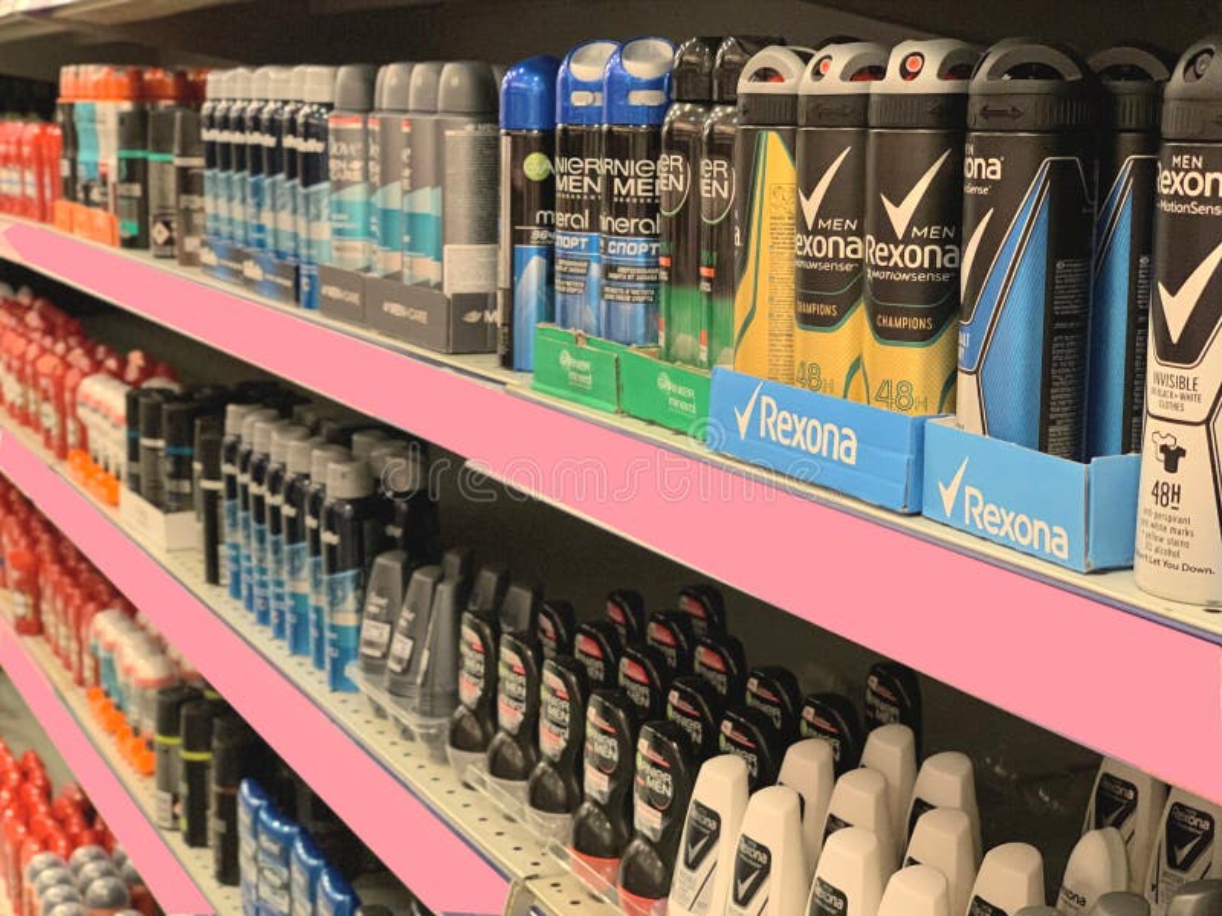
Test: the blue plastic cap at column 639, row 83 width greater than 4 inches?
No.
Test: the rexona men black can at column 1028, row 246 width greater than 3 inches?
No.
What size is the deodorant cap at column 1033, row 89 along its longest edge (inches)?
That's around 1.9 inches.
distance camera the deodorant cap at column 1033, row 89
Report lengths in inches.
I'd say 33.4 inches.
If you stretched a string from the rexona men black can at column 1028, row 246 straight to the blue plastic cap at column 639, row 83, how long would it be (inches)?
Roughly 12.7 inches.
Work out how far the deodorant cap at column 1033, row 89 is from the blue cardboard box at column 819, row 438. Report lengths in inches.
About 7.0 inches, straight-line.
